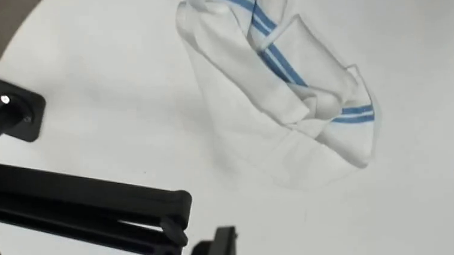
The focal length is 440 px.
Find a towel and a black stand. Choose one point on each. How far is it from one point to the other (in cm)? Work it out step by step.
Towel: at (271, 97), depth ≈ 57.5 cm
Black stand: at (26, 184), depth ≈ 47.1 cm
Offset across the image ≈ 28.7 cm
Depth offset = 57.5 - 47.1 = 10.4 cm
Distance = sqrt(offset across the image^2 + depth offset^2) = sqrt(28.7^2 + 10.4^2) = 30.5 cm
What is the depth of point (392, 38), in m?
0.59
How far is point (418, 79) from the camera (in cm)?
62.2
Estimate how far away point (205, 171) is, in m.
0.69
